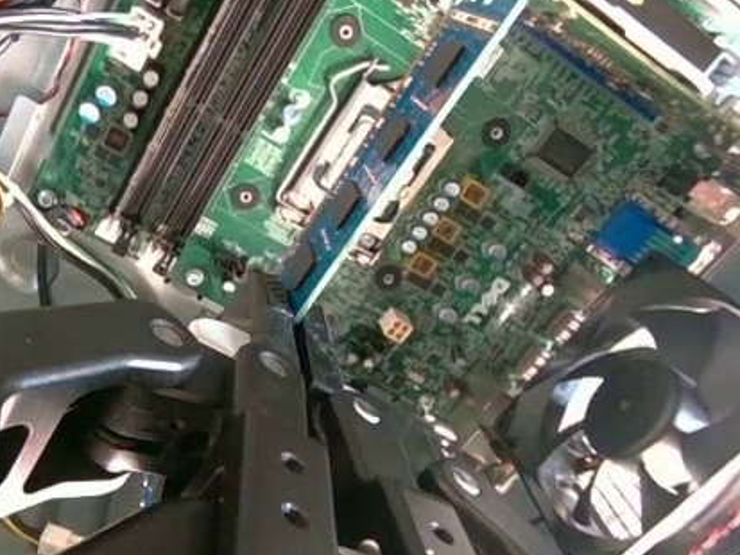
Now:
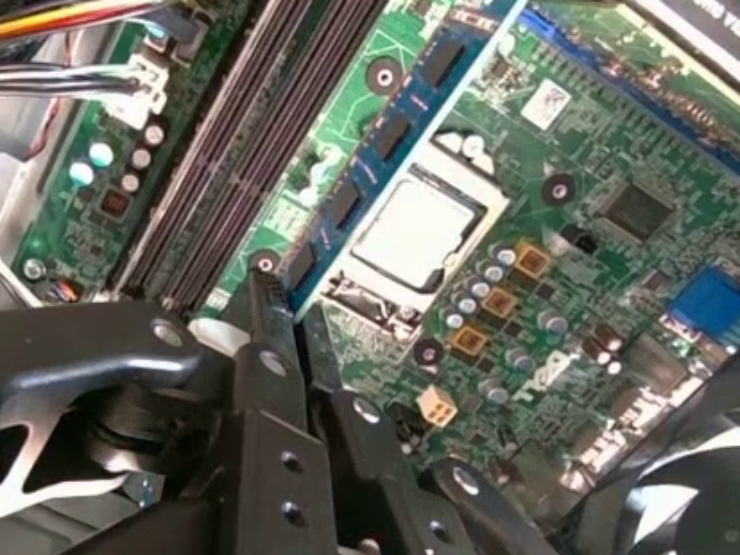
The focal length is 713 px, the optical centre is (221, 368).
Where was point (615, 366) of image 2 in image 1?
[549, 288]
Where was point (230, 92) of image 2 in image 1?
[215, 41]
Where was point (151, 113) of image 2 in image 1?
[148, 58]
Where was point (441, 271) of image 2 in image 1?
[396, 202]
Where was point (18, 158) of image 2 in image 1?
[35, 101]
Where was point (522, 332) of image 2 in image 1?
[469, 259]
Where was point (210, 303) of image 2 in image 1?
[198, 231]
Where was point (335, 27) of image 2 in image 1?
out of view
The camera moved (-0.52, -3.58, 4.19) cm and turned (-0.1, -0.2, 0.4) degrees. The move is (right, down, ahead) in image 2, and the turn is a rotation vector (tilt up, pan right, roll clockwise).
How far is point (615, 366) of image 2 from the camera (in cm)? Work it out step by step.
Same point in image 1: (549, 288)
Lens distortion: small
Without the rotation = (549, 288) rotated by (0.1, 0.2, -0.4) degrees = (552, 284)
Shift in y = 284 − 366 = -82 px
Pixels from centre = 284 − 368 = -84 px
Depth = (focal length × move down − pixels from centre × move ahead) ÷ shift = (713 × (-3.58) − (-84) × 4.19) ÷ (-82) = (-2552.54 − (-351.96)) ÷ (-82) = -2200.58 ÷ (-82) = 26.8 cm
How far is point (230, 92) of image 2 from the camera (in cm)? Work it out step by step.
Same point in image 1: (215, 41)
Lens distortion: small
Without the rotation = (215, 41) rotated by (0.1, 0.2, -0.4) degrees = (215, 40)
Shift in y = 40 − 92 = -52 px
Pixels from centre = 40 − 368 = -328 px
Depth = (focal length × move down − pixels from centre × move ahead) ÷ shift = (713 × (-3.58) − (-328) × 4.19) ÷ (-52) = (-2552.54 − (-1374.32)) ÷ (-52) = -1178.22 ÷ (-52) = 22.7 cm
